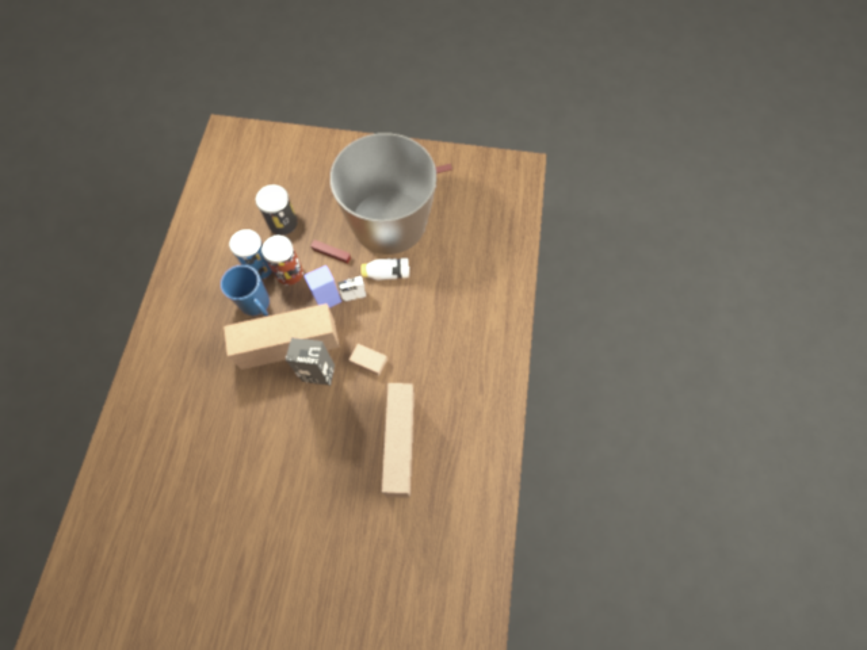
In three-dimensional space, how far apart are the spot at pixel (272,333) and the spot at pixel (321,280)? approximately 15 cm
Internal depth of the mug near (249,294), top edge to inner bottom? approximately 10 cm
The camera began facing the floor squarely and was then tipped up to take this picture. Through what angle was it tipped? approximately 22°
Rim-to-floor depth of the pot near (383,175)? approximately 18 cm
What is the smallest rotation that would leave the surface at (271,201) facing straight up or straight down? approximately 0°
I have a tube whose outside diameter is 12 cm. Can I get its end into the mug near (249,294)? no
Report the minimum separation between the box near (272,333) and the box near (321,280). approximately 3 cm
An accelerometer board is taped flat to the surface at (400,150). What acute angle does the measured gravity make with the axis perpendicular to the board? approximately 84°
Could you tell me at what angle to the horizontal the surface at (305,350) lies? approximately 0°
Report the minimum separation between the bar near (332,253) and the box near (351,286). approximately 8 cm
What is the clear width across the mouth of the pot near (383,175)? approximately 22 cm
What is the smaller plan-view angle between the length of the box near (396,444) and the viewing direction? approximately 1°
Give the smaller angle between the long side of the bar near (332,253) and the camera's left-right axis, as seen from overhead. approximately 23°
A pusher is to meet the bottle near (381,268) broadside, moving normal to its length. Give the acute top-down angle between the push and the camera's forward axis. approximately 4°
